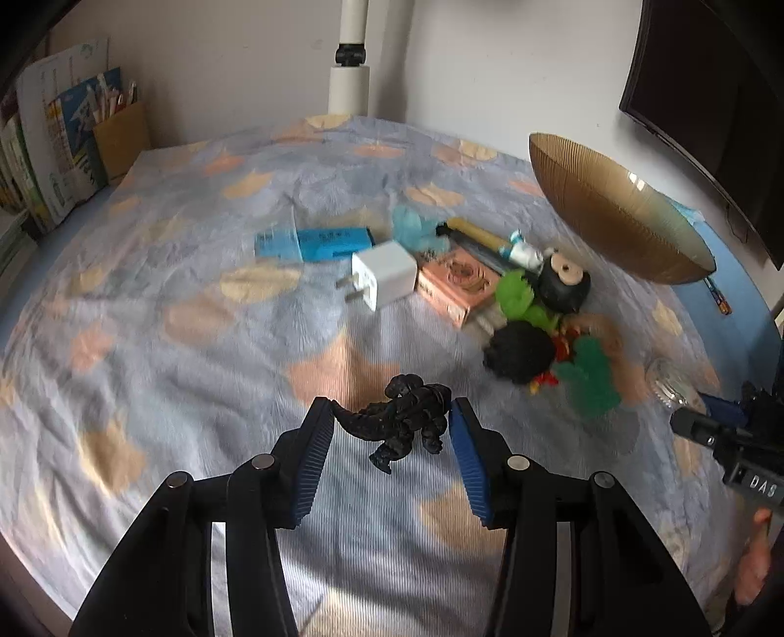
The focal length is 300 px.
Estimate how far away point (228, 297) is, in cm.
16.6
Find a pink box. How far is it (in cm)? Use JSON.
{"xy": [458, 287], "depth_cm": 16.3}
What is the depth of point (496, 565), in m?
0.092
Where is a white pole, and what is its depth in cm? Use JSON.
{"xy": [351, 74], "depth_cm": 23.5}
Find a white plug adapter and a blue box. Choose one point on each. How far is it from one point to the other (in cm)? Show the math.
White plug adapter: at (385, 282), depth: about 15.7 cm
Blue box: at (324, 244), depth: about 18.3 cm
Difference in the image plane: about 4.9 cm
Depth difference = 18.3 - 15.7 = 2.6 cm
Distance = sqrt(difference in the image plane^2 + depth difference^2) = sqrt(4.9^2 + 2.6^2) = 5.5 cm
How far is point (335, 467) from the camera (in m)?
0.116
